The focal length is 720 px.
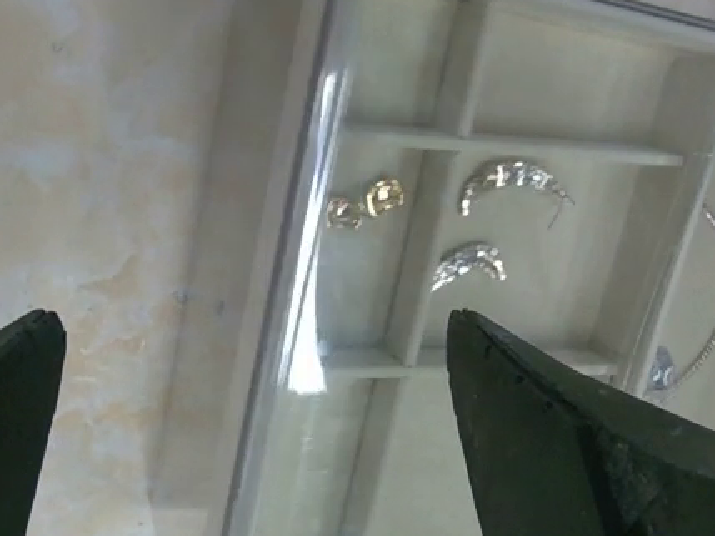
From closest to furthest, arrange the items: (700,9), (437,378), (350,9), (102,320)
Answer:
(350,9)
(437,378)
(102,320)
(700,9)

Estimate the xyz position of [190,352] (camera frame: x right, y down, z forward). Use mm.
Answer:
(-71, 36, 300)

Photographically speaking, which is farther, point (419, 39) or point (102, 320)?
point (102, 320)

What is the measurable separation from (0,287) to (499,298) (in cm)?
18.5

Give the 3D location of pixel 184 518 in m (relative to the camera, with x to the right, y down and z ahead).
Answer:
(-0.079, 0.114, 0.323)

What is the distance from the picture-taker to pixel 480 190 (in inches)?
9.69

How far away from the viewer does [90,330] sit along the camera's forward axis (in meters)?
0.281

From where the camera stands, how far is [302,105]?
0.192 meters

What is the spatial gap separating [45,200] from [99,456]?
0.113 meters

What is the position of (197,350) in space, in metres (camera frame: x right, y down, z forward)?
(-0.068, 0.035, 0.302)

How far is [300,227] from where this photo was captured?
19.6 centimetres

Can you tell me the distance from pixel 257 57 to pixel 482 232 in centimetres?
11.0

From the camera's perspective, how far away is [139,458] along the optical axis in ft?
1.002

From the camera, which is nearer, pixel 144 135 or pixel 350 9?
pixel 350 9

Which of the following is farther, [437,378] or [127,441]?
[127,441]

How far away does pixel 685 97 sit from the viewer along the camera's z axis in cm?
25.2

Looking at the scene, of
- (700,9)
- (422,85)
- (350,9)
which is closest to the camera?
(350,9)

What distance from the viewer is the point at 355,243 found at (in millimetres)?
232

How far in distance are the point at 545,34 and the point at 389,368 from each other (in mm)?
118

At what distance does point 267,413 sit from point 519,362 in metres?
0.108

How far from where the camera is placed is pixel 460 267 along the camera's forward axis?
0.250 metres

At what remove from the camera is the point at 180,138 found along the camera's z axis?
10.77 inches

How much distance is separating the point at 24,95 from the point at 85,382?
4.63 inches
